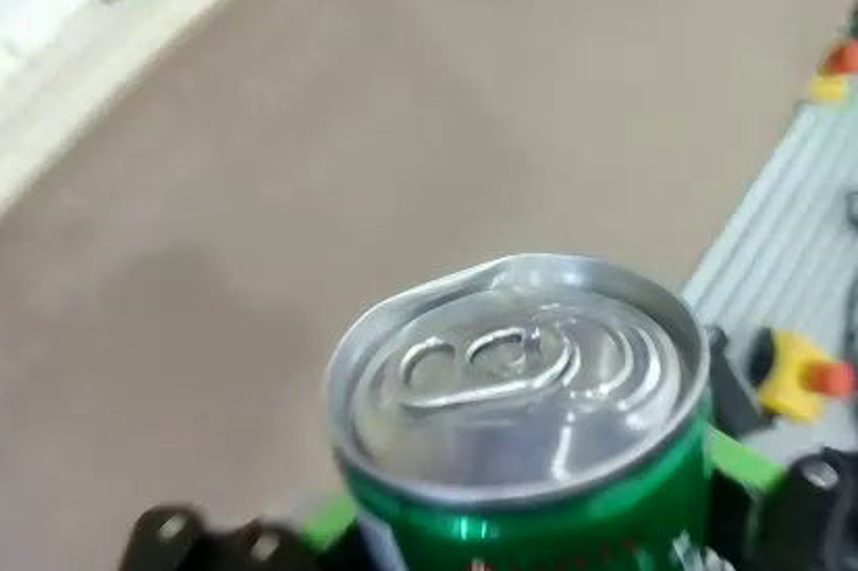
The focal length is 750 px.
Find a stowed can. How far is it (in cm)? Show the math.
Location: (518, 399)
Endpoints: (348, 479), (707, 424)
Size in the image = √((707 - 348)² + (479 - 424)²) = 363 px
True size ≈ 5.2 cm
Distance = focal length · true size / size in the image = 750 · 5.2 / 363 = 10.7 cm
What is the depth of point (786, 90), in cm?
59.6
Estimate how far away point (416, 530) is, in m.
0.10
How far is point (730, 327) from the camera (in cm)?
74.4
